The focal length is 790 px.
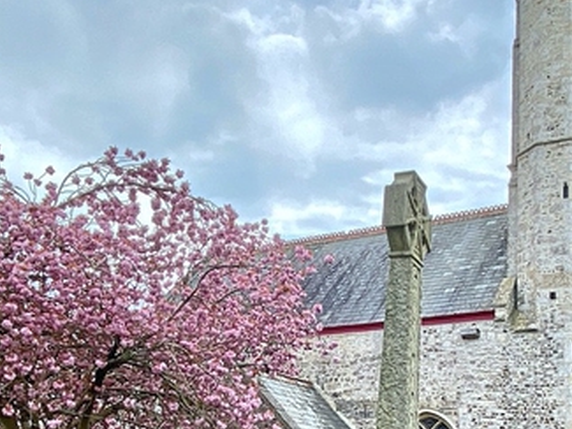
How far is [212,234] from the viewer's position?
12979 mm

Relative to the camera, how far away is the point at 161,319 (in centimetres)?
1133

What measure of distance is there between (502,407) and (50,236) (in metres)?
10.9

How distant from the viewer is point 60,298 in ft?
35.7

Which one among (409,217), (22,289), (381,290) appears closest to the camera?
(409,217)

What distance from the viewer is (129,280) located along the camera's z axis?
11.5m

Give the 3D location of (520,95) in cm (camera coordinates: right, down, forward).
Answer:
(610, -302, 2016)

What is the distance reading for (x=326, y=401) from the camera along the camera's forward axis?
18.7m

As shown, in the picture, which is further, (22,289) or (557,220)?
(557,220)

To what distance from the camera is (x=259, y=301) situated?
13390 millimetres

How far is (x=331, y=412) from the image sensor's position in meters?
17.9

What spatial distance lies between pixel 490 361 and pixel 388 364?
12.5 m

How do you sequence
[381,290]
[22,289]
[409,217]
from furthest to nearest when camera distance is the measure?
[381,290] > [22,289] > [409,217]

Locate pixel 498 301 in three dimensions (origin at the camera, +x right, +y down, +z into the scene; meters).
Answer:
(5.08, 2.07, 18.03)

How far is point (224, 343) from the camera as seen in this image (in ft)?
39.4

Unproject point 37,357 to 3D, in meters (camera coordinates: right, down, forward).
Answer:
(-3.25, 1.96, 10.86)

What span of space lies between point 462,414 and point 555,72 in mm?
8549

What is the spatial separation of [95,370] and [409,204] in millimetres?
6568

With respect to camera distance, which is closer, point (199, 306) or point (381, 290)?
point (199, 306)

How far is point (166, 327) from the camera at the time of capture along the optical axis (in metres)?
11.2

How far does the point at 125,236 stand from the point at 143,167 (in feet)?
4.01

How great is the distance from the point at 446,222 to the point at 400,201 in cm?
1662

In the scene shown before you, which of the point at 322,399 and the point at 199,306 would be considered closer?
the point at 199,306
